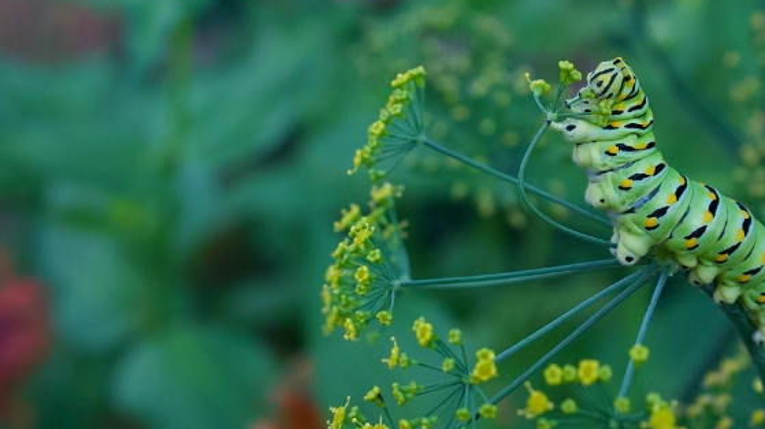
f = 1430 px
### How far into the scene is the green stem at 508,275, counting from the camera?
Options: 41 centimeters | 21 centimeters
21 centimeters

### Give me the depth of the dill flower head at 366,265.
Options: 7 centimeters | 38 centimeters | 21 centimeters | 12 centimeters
21 centimeters

